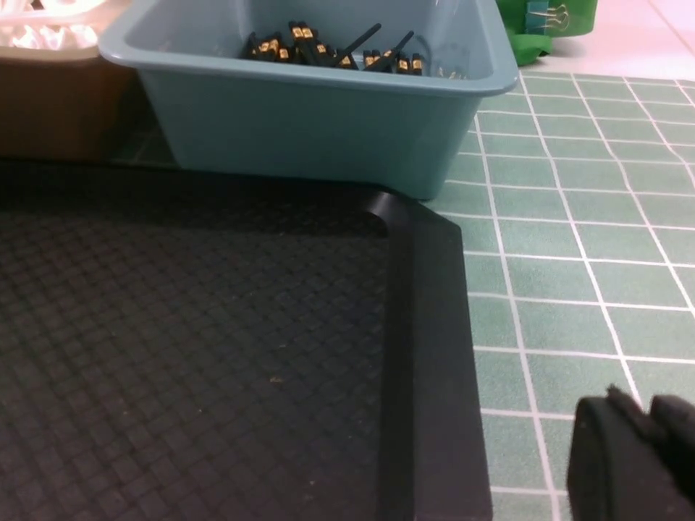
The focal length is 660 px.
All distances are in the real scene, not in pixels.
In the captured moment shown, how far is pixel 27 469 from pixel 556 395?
219 mm

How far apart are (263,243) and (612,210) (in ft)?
0.716

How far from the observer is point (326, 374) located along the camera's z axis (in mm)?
296

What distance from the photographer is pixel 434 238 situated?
1.122ft

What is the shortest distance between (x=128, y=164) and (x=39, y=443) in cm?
22.3

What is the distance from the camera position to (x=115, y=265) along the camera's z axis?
359 millimetres

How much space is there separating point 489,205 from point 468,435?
20.3 centimetres

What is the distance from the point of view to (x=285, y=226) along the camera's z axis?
0.387m

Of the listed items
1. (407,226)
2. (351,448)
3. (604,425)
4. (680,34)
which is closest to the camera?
(604,425)

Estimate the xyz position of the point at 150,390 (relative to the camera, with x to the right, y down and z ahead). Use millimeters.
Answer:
(-85, 56, 290)

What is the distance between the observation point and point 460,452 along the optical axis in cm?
23.6

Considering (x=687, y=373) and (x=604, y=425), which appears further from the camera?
(x=687, y=373)

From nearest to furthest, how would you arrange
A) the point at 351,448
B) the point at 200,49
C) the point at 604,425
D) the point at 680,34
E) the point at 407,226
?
the point at 604,425 < the point at 351,448 < the point at 407,226 < the point at 200,49 < the point at 680,34

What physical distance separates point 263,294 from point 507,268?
13.5 centimetres

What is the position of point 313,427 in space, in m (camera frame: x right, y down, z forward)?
(-0.014, 0.069, 0.273)

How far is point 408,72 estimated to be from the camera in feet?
1.816

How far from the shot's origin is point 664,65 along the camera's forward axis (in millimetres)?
594

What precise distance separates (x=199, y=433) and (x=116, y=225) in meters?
0.164

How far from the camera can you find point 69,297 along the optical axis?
33.9 cm

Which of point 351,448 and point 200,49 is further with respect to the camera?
point 200,49

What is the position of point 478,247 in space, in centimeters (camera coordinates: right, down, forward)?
(7.6, -0.7, 37.7)

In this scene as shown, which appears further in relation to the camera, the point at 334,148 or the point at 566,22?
the point at 566,22

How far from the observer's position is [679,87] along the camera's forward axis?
0.556 m
